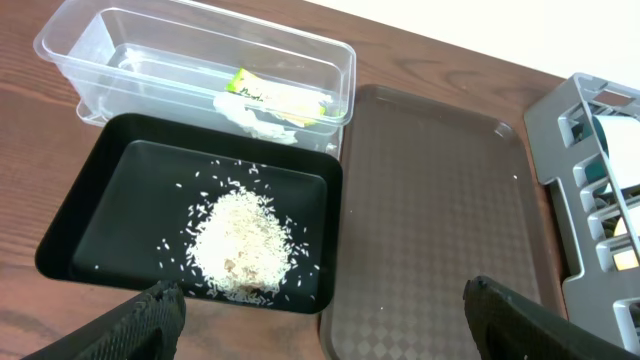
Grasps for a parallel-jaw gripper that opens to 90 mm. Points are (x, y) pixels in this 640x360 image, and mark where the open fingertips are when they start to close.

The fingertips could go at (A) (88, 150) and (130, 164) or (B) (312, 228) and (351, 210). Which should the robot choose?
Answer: A

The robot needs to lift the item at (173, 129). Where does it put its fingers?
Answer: [[78, 166], [127, 172]]

